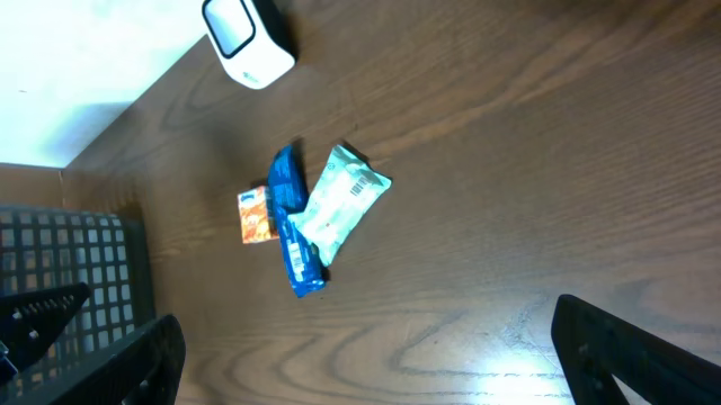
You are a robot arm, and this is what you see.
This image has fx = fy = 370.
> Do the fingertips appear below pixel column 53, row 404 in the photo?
No.
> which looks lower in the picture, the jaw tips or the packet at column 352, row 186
The jaw tips are lower in the picture.
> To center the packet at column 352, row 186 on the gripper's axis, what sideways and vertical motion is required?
You'd move 0.8 centimetres left and 8.7 centimetres down.
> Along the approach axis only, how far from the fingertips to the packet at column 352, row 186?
Around 31.5 centimetres forward.
